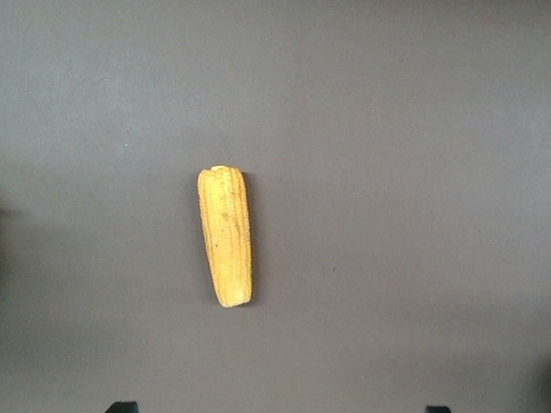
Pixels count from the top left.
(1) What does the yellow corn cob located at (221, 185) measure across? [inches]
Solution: Probably around 1.9 inches.
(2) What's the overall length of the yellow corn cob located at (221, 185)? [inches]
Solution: Estimated 6.1 inches.
